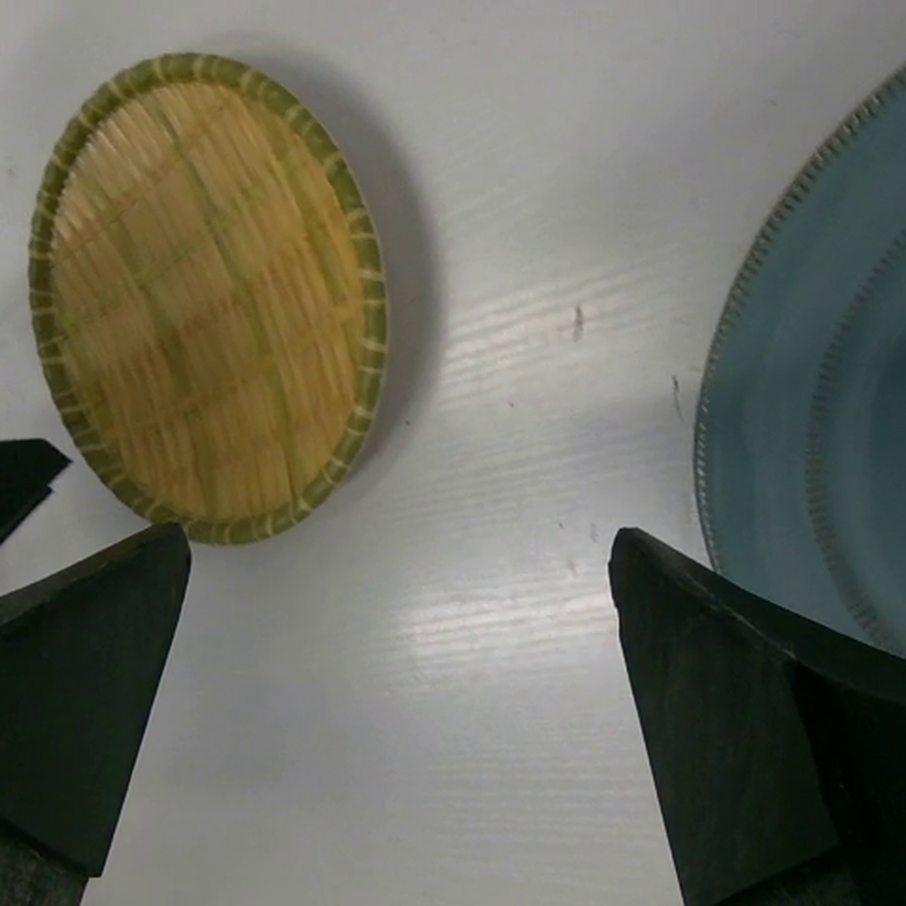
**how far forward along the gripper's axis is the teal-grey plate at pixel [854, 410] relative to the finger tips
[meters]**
0.046 meters

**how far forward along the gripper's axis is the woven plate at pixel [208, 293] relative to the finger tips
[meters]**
0.142 meters

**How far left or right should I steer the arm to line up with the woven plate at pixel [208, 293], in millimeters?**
77 millimeters left

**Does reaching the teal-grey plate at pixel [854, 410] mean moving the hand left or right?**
right

